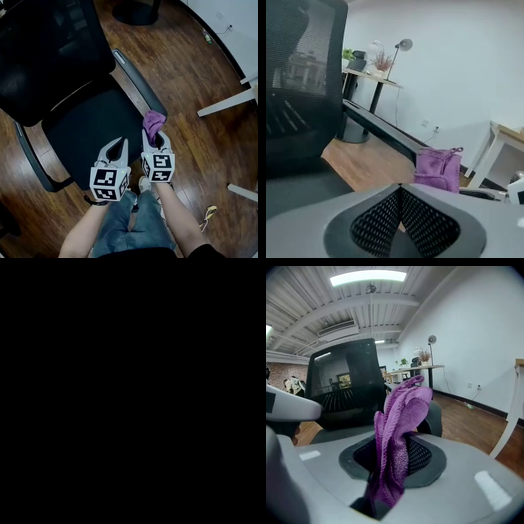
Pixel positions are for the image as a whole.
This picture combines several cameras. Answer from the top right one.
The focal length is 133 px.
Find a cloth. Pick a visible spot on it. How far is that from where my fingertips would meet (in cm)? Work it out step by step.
Where the fingertips would meet: at (405, 181), depth ≈ 11.0 cm
Cloth: at (439, 167), depth ≈ 18.1 cm
Ahead = object depth − fingertip depth = 18.1 − 11.0 = 7.1 cm
Right of the fingertips ≈ 5.4 cm
Down from the fingertips ≈ 1.5 cm
Total distance = √(ahead² + right² + down²) = √(7.1² + 5.4² + 1.5²) = 9.0 cm
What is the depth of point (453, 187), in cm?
15.4
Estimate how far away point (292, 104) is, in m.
0.26
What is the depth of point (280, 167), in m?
0.28
